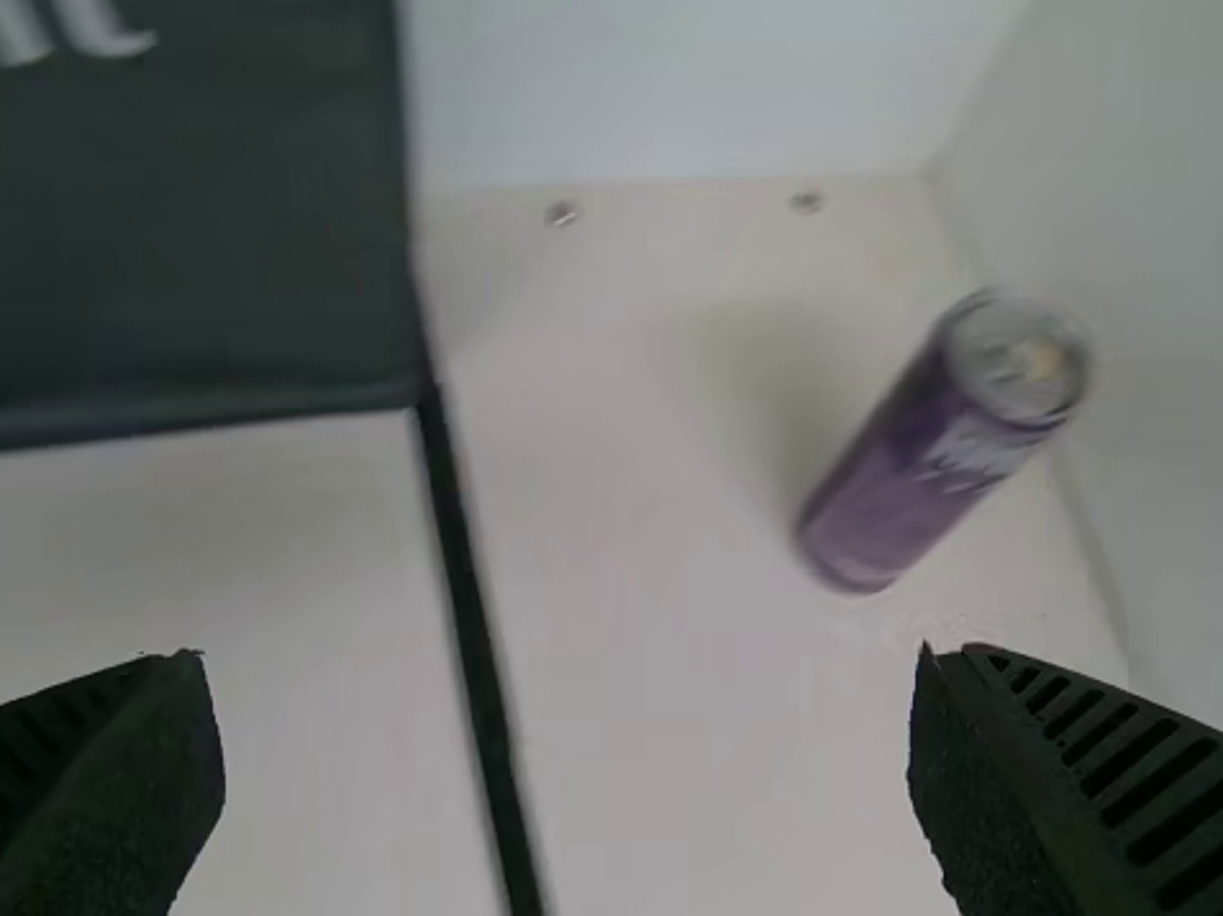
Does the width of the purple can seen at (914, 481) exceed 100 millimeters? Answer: No
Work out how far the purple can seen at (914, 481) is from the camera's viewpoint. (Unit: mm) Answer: 386 millimeters
